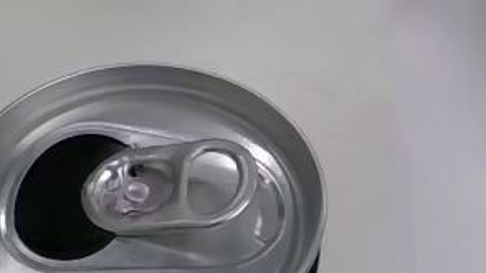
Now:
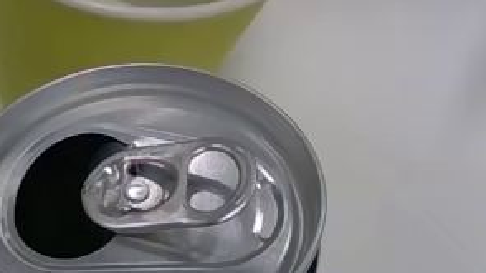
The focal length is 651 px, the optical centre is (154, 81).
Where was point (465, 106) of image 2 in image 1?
[402, 4]
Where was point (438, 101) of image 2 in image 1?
out of view
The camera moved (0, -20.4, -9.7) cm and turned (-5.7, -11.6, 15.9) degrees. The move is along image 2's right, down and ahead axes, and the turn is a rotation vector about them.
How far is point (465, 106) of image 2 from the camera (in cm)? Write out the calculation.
Match in image 1: (402, 4)
Lens distortion: small
Corrected for the turn = (402, 4) rotated by (5.7, 11.6, -15.9) degrees = (529, -167)
Disparity in y = -167 - 106 = -273 px
Pixels from centre = -167 - 81 = -248 px
Depth = (focal length · move down - pixels from centre · move ahead) / disparity = (651 · (-20.4) - (-248) · (-9.7)) / (-273) = (-13280.4 - 2405.6) / (-273) = -15686 / (-273) = 57.5 cm
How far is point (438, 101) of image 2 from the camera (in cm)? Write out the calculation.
Match in image 1: out of view, so can't triangulate
Depth ≈ 57.1 cm
